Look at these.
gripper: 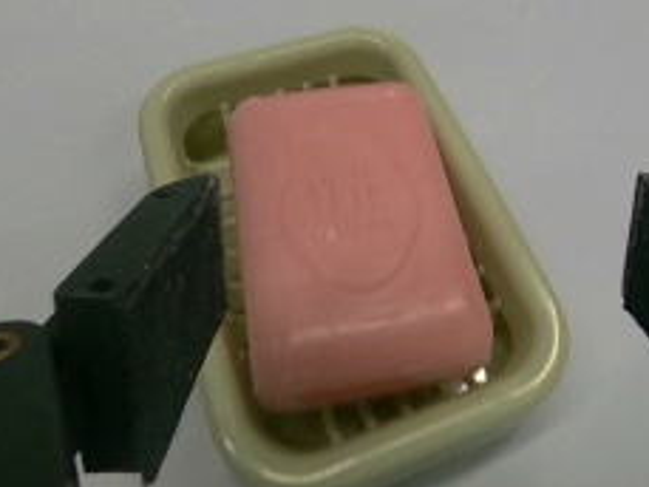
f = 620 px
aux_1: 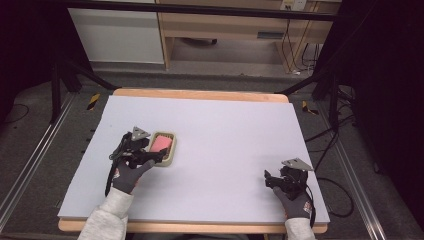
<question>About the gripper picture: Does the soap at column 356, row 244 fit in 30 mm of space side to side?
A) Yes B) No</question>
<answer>B)</answer>
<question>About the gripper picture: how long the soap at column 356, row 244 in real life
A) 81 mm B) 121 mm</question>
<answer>A)</answer>
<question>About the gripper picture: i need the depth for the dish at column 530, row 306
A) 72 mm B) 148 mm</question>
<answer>B)</answer>
